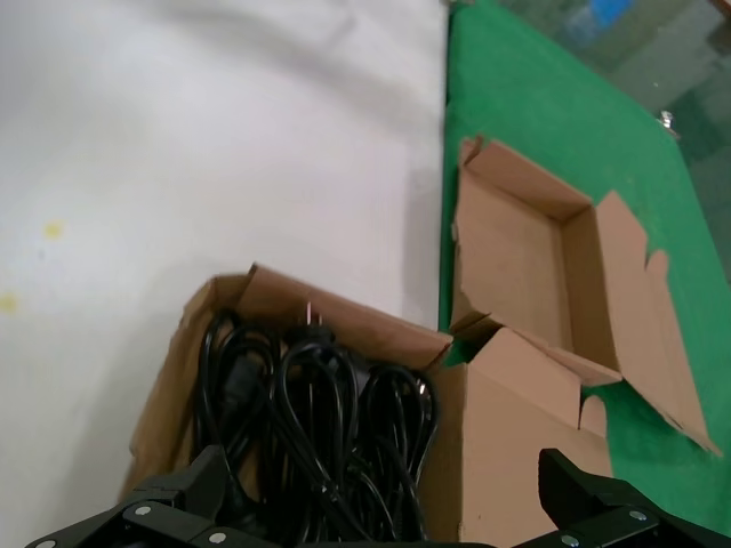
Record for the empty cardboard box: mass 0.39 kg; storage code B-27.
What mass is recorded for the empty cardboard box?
The recorded mass of the empty cardboard box is 0.39 kg.

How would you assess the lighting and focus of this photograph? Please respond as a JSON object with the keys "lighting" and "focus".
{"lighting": "bright on the white surface, with soft shadows", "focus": "somewhat soft overall"}

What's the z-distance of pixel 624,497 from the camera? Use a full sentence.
In camera coordinates, pixel 624,497 has a depth of 4.4 inches.

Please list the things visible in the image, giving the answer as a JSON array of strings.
["open cardboard box containing black cables", "empty open cardboard box", "bundled black cables with plugs", "white surface with yellow marks", "green surface", "black gripper fingers", "floor in the background"]

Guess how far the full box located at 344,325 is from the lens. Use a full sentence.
The distance between the camera and the full box located at 344,325 comes out to 13.7 inches.

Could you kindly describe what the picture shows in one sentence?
The picture shows a gripper's black fingers above an open cardboard box filled with bundled black cables, with an empty cardboard box beside it on a green surface and a white surface to the left.

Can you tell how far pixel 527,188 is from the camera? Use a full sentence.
From the viewpoint of this photo, pixel 527,188 is 22.7 inches away.

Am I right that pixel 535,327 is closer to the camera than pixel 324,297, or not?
no

